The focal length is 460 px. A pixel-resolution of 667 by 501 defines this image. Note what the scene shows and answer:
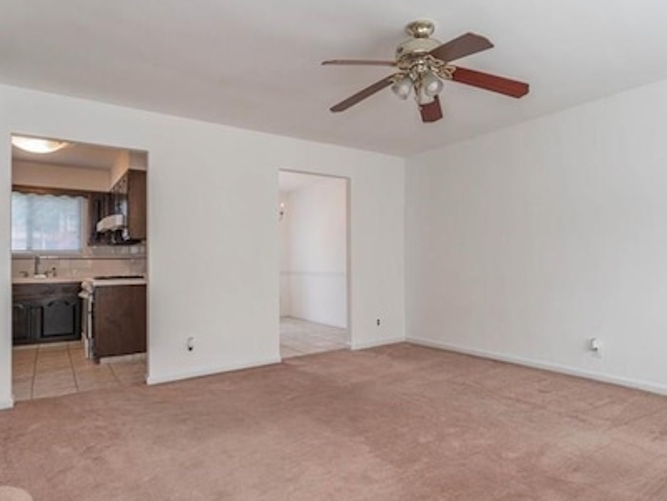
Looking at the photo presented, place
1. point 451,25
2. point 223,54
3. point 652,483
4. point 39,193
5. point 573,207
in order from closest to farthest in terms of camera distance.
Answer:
point 652,483 → point 451,25 → point 223,54 → point 573,207 → point 39,193

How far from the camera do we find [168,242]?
4.51 metres

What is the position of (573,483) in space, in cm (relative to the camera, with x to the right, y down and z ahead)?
(118, 114, 206)

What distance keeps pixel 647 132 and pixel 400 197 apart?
3156 millimetres

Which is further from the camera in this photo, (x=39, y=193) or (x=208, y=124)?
(x=39, y=193)

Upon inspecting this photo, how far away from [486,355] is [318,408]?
2352mm

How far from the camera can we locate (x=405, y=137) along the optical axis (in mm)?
5138

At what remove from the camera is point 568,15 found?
2.56 m

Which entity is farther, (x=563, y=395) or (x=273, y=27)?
(x=563, y=395)

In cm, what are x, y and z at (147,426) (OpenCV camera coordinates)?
(-122, 118, 318)

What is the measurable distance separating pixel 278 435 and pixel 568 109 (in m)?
3.76

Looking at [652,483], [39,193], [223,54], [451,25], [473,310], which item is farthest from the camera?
[39,193]

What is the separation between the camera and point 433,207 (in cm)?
571

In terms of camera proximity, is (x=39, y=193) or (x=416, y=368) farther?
(x=39, y=193)

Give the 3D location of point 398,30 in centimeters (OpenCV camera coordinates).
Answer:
(41, -133, 278)

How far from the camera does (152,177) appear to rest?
4486mm

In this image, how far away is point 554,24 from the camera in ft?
8.71

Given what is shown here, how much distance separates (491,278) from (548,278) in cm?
71

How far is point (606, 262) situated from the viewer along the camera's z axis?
3.77 meters

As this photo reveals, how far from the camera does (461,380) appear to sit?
4026 mm

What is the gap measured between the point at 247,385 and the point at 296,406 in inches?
33.8

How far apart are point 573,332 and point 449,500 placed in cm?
272

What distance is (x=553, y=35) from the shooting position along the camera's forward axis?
9.15 ft
